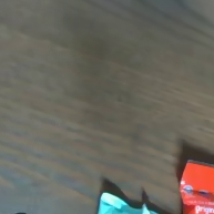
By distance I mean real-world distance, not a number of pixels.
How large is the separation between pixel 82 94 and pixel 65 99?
0.054 ft

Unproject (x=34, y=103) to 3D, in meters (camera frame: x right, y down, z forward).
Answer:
(-0.065, -0.003, 0.364)

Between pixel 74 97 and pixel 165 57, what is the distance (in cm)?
10.6

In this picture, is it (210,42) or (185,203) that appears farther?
(210,42)

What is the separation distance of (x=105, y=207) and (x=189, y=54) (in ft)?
0.608

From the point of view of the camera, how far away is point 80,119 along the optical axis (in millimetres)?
366

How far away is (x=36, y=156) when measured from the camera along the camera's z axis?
354 millimetres

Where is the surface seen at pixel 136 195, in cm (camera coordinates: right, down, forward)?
(3.0, 8.7, 35.7)

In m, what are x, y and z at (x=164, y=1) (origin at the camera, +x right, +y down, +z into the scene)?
(0.065, -0.119, 0.403)

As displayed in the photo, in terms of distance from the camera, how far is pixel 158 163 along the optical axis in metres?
0.366

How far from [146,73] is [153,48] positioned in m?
0.030

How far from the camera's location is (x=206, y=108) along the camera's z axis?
0.384 meters

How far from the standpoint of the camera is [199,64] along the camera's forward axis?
1.289 feet

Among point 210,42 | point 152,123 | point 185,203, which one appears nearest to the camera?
point 185,203

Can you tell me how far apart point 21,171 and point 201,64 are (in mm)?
213

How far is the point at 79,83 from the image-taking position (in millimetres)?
373

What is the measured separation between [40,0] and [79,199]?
7.90 inches

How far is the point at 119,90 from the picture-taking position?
1.233 feet

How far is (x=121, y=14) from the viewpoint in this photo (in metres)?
0.393

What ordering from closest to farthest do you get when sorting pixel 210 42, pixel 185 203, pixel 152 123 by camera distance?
pixel 185 203
pixel 152 123
pixel 210 42

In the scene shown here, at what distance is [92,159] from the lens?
35.9 centimetres

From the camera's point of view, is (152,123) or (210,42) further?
(210,42)
